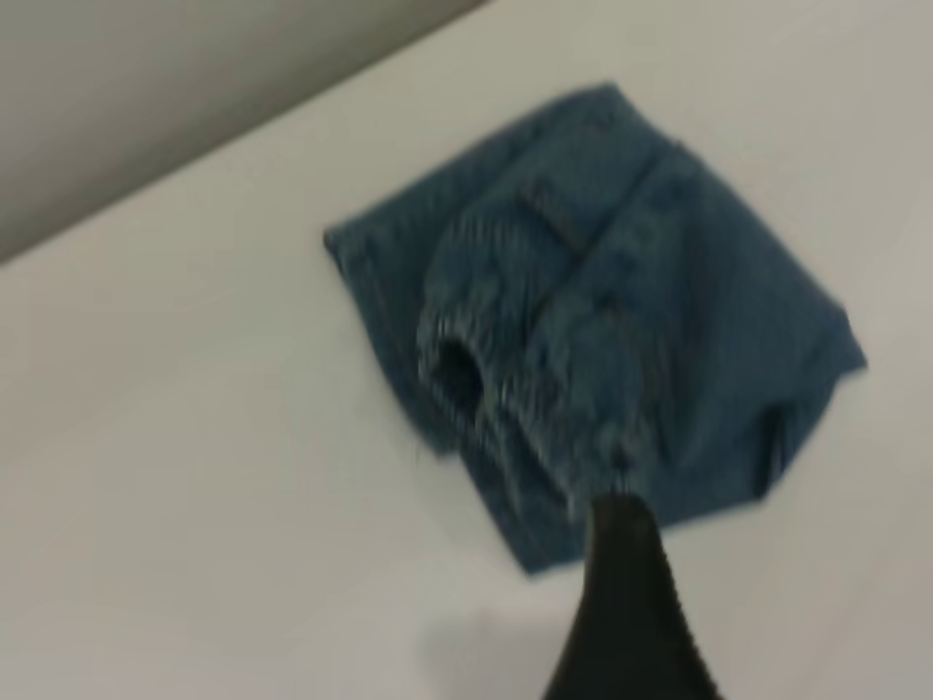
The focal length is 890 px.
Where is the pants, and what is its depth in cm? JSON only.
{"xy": [598, 306], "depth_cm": 59.0}
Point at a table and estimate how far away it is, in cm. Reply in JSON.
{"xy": [175, 481], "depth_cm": 59.1}
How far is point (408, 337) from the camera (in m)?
0.604
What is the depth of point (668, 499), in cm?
56.9
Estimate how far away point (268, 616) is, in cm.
56.4
